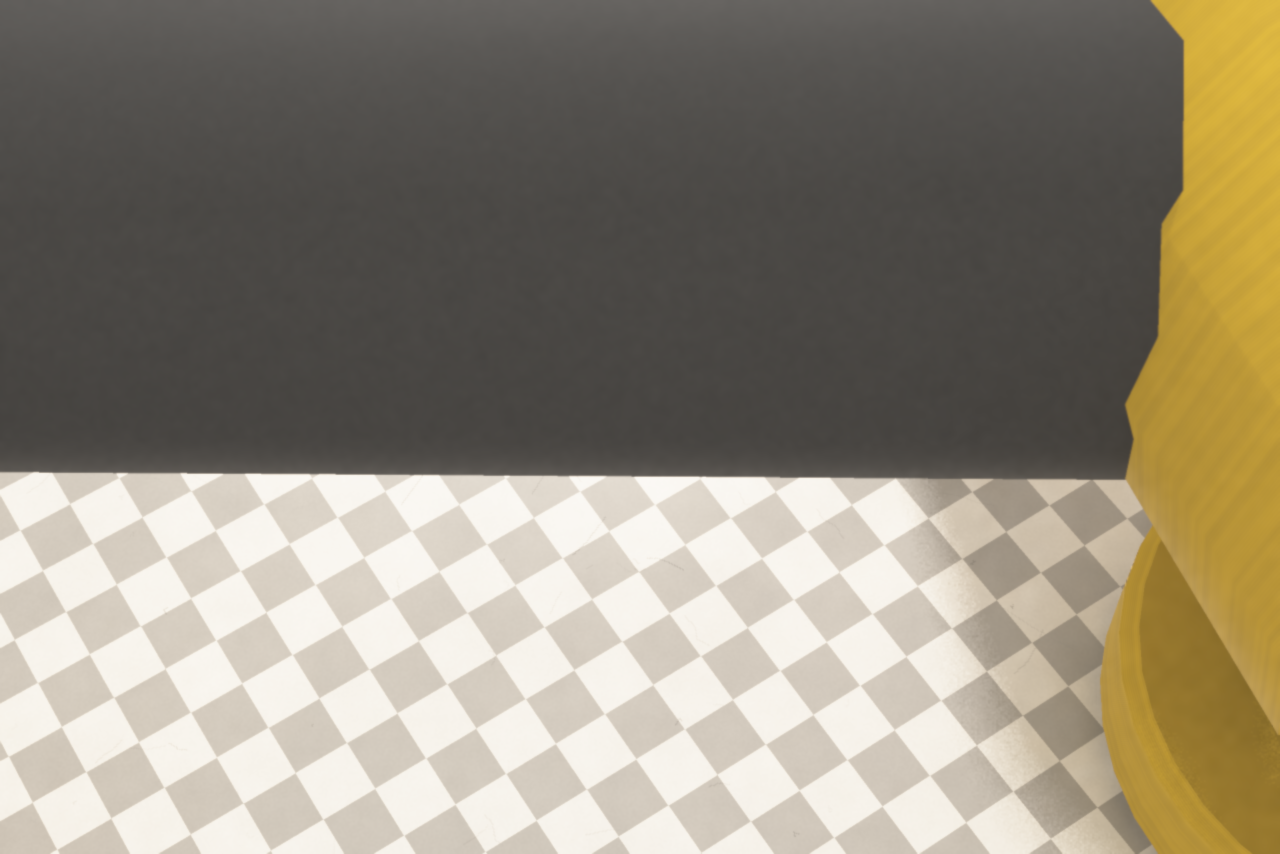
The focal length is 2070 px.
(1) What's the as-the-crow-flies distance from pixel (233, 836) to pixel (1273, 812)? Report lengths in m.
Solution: 0.245
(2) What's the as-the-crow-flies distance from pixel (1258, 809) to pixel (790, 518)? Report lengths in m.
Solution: 0.143
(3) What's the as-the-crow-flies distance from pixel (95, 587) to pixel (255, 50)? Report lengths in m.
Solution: 0.297
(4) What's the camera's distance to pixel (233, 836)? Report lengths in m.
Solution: 0.505
